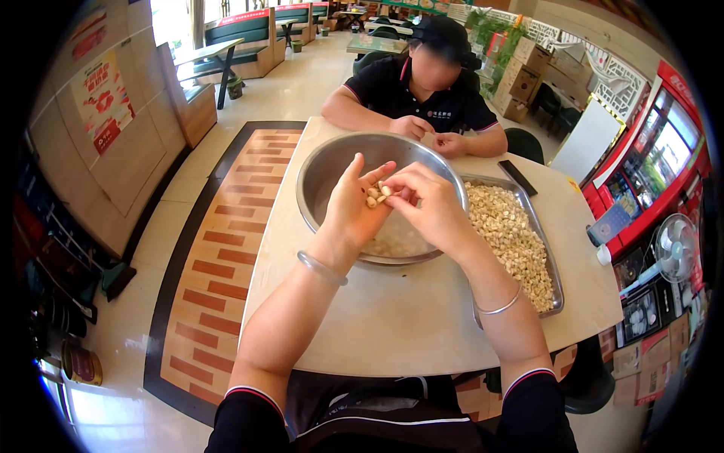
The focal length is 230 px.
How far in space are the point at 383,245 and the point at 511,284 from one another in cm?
22.6

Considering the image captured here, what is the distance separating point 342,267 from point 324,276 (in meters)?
0.023

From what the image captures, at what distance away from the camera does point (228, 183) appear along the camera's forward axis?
140.9cm

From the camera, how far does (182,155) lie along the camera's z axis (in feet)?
4.766

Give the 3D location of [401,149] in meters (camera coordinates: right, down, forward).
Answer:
(0.076, -0.163, 0.451)

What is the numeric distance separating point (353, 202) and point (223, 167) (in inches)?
131.89

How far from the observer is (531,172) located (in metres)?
0.659

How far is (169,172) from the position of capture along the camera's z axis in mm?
1405

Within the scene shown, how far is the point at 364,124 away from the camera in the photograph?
0.596 meters

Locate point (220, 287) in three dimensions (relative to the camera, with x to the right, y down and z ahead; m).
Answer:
(-0.768, 0.309, 1.036)

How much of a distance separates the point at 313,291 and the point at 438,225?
0.162m

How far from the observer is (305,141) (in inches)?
23.73

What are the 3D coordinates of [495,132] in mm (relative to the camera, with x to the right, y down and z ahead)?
(431, -317, 626)

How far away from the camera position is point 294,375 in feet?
1.662

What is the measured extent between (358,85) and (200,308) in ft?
4.125

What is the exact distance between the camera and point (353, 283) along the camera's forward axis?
1.326ft

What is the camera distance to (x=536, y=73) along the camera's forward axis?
70.70 inches

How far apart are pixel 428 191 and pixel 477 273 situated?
113 mm
